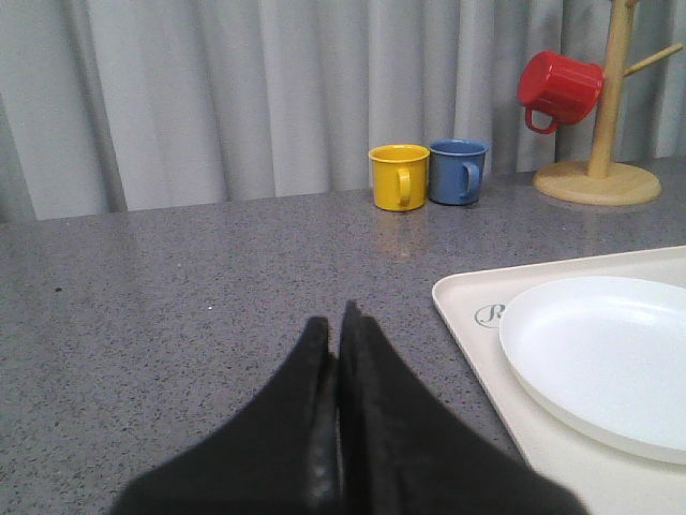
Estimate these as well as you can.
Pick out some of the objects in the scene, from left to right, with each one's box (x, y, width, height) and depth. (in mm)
1. yellow mug: [369, 144, 61, 67]; 630 mm
2. blue mug: [429, 139, 60, 66]; 644 mm
3. beige tray: [432, 246, 254, 269]; 284 mm
4. white plate: [499, 277, 187, 188]; 376 mm
5. red mug: [518, 50, 85, 84]; 605 mm
6. wooden mug tree: [534, 0, 150, 206]; 689 mm

